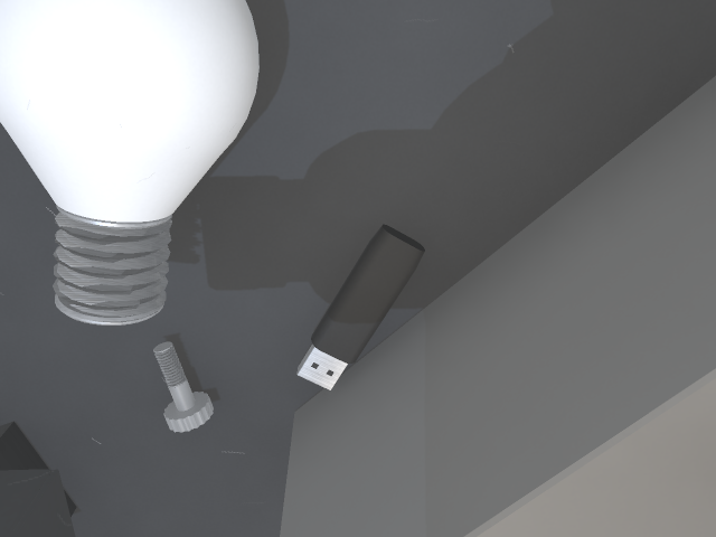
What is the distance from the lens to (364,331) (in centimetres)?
17.2

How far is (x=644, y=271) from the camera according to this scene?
0.389 feet

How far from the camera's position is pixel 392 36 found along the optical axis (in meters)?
0.150

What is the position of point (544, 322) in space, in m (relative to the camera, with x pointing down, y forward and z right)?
(0.012, 0.130, 0.042)

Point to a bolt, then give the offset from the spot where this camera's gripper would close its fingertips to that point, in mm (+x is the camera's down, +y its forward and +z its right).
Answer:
[186, 401], offset (5, 92, -61)

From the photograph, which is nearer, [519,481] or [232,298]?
[519,481]

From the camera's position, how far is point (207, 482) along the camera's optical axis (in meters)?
0.202

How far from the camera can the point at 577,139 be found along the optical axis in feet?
0.528

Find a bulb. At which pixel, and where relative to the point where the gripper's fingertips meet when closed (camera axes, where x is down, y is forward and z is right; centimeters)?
(122, 130), offset (-6.1, 2.0, -5.1)

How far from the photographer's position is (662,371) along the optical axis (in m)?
0.097

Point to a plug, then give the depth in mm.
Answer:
(360,305), 168 mm

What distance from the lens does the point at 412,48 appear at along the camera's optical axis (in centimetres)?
15.1

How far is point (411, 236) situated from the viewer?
0.558 ft

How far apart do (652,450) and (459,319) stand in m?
0.068

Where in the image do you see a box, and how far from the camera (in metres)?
(544, 375), 0.117 metres

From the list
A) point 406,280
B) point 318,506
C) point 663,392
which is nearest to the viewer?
point 663,392

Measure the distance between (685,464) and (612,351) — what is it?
0.022 meters

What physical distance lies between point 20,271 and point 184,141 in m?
0.091

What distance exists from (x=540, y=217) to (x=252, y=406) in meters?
0.108

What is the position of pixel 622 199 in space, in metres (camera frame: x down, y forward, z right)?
(-0.017, 0.144, 0.065)

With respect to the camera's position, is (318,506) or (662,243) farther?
(318,506)
